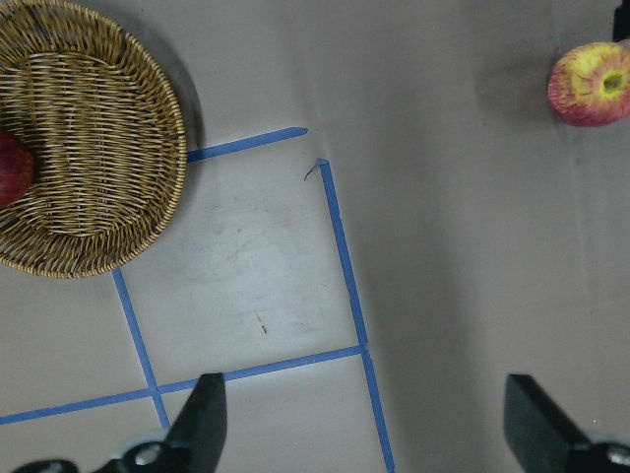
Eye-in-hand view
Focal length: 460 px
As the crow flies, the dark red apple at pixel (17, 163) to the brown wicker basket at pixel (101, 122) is 7.9 cm.
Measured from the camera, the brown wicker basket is 43.0 cm away.
